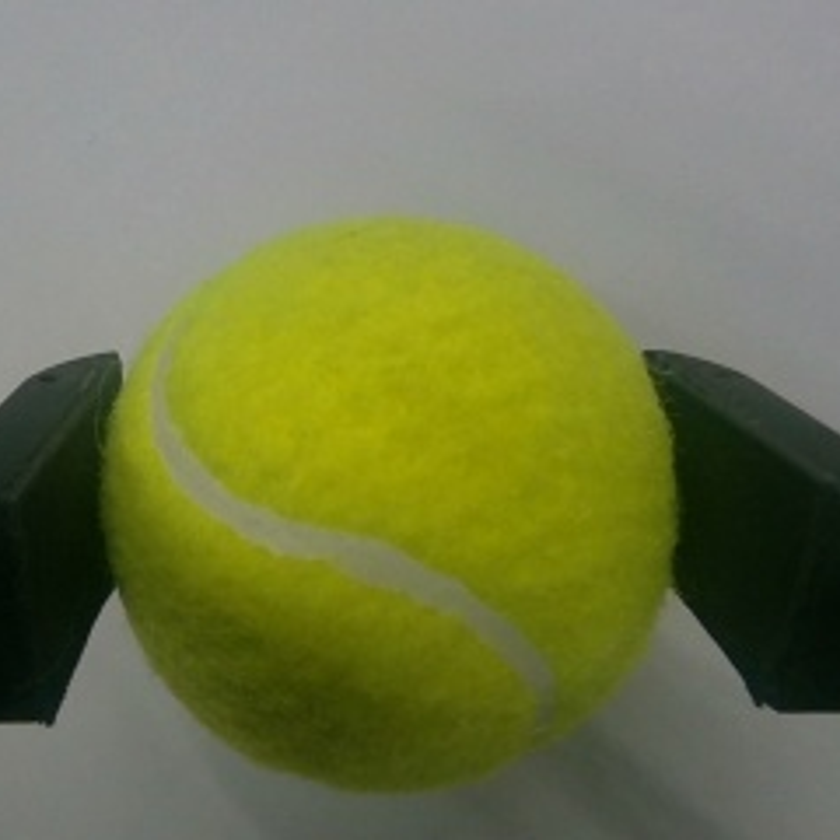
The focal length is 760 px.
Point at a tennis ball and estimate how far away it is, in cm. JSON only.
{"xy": [390, 484], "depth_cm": 7.0}
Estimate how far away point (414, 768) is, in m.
0.078
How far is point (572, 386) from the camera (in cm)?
7.8
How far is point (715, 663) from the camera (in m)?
0.126
